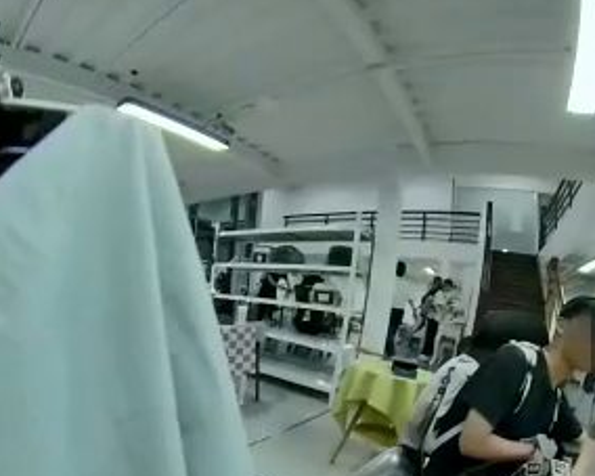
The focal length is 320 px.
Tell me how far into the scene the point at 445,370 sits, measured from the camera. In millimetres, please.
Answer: Approximately 1228 millimetres.
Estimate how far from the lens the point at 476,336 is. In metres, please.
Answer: The depth is 1.508 metres.
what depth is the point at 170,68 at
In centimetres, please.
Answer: The depth is 255.1 centimetres.
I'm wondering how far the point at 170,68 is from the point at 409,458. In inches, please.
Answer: That's roughly 120.9 inches.
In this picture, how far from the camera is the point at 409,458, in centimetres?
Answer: About 108.2 centimetres.
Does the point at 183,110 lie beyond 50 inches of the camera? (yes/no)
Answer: Yes.
